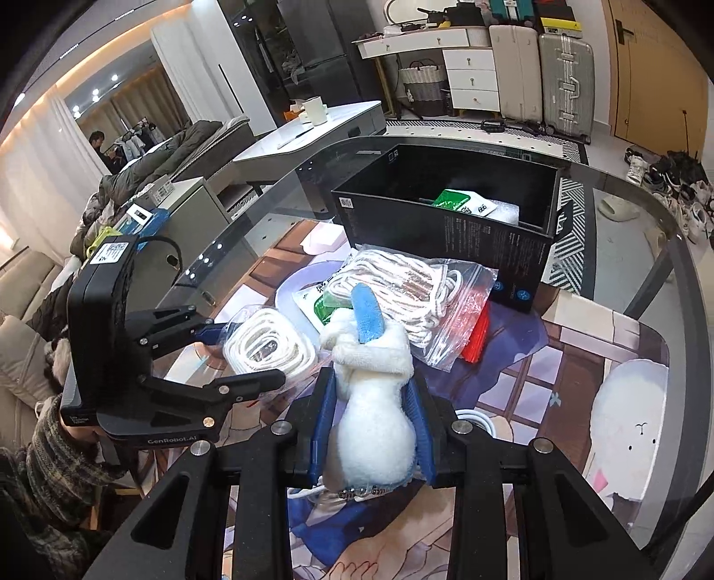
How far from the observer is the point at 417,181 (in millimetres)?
286

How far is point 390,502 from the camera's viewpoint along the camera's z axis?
13.8 cm

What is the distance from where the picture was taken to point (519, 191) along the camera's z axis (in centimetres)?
22.0

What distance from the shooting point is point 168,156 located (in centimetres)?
124.2

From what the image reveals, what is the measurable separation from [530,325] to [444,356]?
88 mm

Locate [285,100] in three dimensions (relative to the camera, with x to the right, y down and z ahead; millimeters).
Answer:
(-869, -2140, 2109)

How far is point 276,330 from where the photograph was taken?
20.5cm

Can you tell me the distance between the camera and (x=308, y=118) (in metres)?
1.056

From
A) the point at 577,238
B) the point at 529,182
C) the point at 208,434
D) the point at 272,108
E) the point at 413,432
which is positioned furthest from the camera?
the point at 272,108

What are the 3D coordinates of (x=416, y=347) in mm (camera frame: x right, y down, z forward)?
(26, 22, 154)

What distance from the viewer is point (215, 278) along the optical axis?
387mm

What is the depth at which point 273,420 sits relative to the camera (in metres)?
0.190

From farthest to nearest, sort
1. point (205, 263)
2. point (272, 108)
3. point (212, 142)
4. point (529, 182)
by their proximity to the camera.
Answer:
point (272, 108), point (212, 142), point (205, 263), point (529, 182)

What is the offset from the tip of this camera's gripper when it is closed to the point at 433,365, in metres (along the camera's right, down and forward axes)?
(0.034, -0.005, 0.017)

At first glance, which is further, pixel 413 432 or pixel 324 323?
pixel 324 323

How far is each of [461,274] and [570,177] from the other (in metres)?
0.350

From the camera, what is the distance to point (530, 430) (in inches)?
5.54

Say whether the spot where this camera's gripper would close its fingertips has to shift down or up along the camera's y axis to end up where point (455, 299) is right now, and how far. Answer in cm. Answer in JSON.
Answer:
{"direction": "up", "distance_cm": 4.2}

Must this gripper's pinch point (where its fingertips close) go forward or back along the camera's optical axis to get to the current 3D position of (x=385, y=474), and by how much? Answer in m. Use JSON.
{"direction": "back", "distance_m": 0.049}

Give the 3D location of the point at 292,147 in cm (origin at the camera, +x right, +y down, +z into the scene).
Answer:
(-29.4, -60.7, 87.5)

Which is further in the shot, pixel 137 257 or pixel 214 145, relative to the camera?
pixel 214 145

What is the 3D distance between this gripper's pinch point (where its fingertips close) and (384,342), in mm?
25

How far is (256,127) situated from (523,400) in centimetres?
367.6

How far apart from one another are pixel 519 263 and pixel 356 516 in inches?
7.64

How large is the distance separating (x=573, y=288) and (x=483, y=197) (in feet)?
2.048

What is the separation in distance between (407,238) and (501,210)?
107 mm
